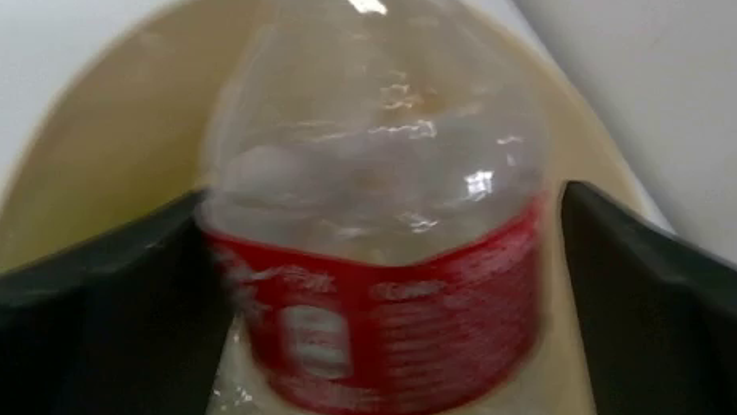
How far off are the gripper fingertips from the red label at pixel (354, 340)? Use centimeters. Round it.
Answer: 5
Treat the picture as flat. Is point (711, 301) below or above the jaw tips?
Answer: below
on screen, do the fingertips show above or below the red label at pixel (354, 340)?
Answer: above
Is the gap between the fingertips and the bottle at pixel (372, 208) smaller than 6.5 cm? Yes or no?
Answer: yes
